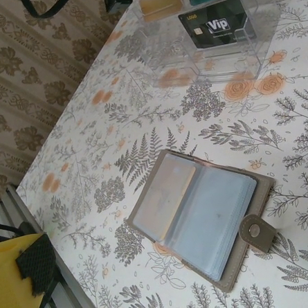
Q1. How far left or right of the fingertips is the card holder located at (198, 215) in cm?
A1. Right 1.5 cm.

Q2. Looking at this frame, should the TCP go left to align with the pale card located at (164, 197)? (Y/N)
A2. Y.

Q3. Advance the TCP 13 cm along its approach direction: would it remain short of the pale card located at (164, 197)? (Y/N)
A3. Y.

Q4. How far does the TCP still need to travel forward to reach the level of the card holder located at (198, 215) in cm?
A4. 14.3 cm.

